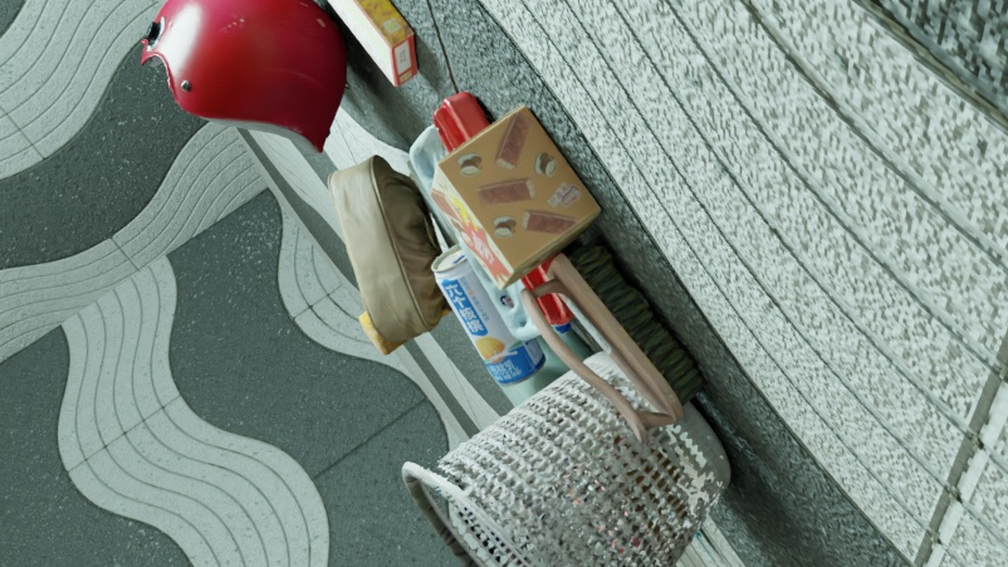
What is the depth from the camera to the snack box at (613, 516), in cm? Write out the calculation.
Edges: (571, 490), (667, 490)
True span across the view ≈ 10.8 cm
Span in pixels = 667 - 571 = 96 px
Focal length ≈ 1150 px
Depth = focal length × true span / span in pixels = 1150 × 10.8 / 96 = 129.4 cm
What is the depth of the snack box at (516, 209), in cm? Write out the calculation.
Edges: (468, 137), (553, 257)
True span across the view ≈ 10.6 cm
Span in pixels = √((553 - 468)² + (257 - 137)²) = 147 px
Depth = focal length × true span / span in pixels = 1150 × 10.6 / 147 = 82.9 cm
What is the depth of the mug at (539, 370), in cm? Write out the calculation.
Edges: (499, 387), (582, 331)
True span across the view ≈ 9.9 cm
Span in pixels = √((582 - 499)² + (387 - 331)²) = 100 px
Depth = focal length × true span / span in pixels = 1150 × 9.9 / 100 = 113.8 cm
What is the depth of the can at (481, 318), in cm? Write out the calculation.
Edges: (435, 259), (531, 378)
True span across the view ≈ 14.1 cm
Span in pixels = √((531 - 435)² + (378 - 259)²) = 153 px
Depth = focal length × true span / span in pixels = 1150 × 14.1 / 153 = 106.0 cm
